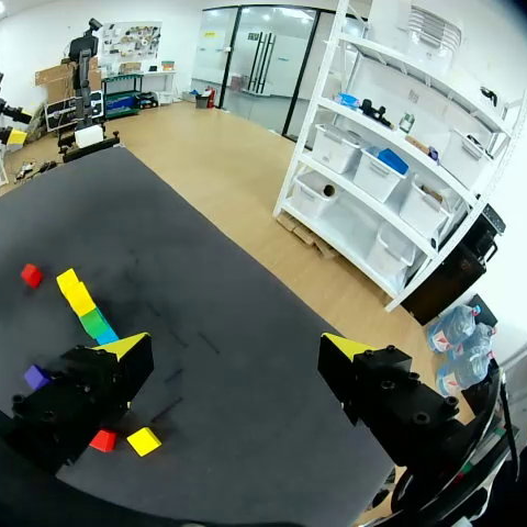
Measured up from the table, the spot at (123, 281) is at 0.0 in.
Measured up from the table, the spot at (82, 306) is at 2.9 in.
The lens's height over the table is 13.5 in.
